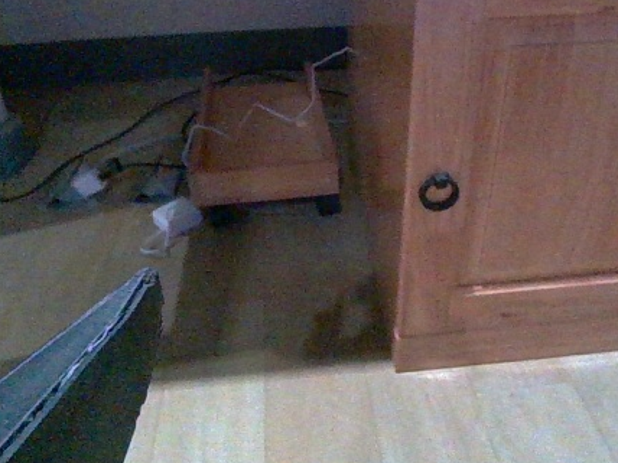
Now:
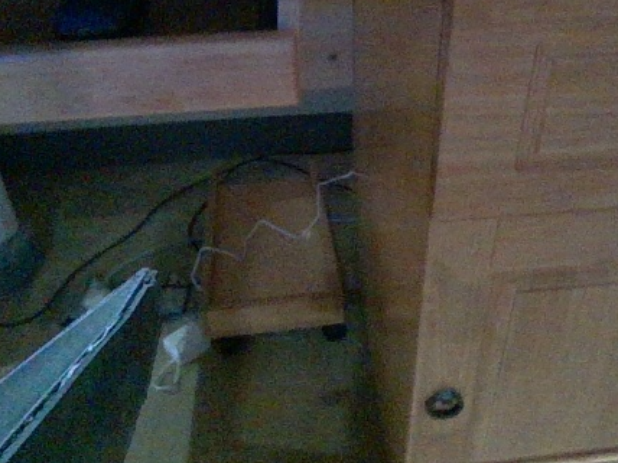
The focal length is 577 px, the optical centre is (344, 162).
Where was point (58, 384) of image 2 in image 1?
on the gripper
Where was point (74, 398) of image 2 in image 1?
on the gripper
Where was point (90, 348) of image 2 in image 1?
on the gripper
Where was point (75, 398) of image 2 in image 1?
on the gripper
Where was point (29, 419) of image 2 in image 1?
on the gripper
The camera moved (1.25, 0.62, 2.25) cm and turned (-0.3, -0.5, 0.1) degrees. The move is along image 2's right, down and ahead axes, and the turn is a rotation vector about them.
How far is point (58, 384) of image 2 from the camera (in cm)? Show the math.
Match in image 1: it moves with the camera, so can't triangulate
Estimated depth ≈ 7.1 cm
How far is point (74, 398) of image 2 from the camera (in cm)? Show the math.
Match in image 1: it moves with the camera, so can't triangulate
Estimated depth ≈ 7.3 cm
